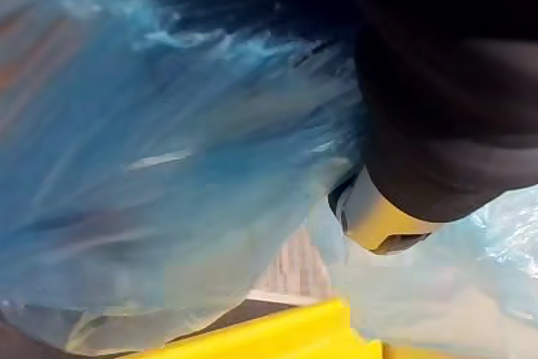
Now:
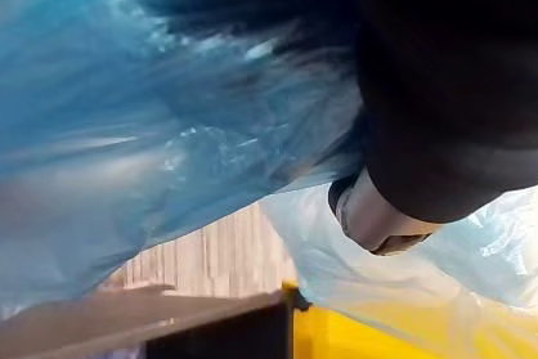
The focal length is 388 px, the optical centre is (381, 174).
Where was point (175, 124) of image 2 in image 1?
[252, 207]
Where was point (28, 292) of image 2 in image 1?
[150, 328]
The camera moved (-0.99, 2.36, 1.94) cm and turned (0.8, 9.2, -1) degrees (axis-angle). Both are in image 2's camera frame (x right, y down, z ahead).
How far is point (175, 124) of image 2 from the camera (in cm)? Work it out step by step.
In image 1: (252, 207)
Lens distortion: small
With the camera's turn undone = (252, 207) rotated by (-0.8, -9.2, 1) degrees = (177, 212)
Parallax in y = 212 - 124 = 88 px
Pixels from centre = 212 - 174 = 38 px
Depth = (focal length * move down - pixels from centre * move ahead) / parallax = (388 * 2.36 - 38 * 1.94) / 88 = (915.68 - 73.72) / 88 = 841.96 / 88 = 9.6 cm
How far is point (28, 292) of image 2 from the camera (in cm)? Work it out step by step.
In image 1: (150, 328)
Lens distortion: small
With the camera's turn undone = (150, 328) rotated by (-0.8, -9.2, 1) degrees = (51, 348)
Parallax in y = 348 - 292 = 56 px
Pixels from centre = 348 - 174 = 174 px
Depth = (focal length * move down - pixels from centre * move ahead) / parallax = (388 * 2.36 - 174 * 1.94) / 56 = (915.68 - 337.56) / 56 = 578.12 / 56 = 10.3 cm
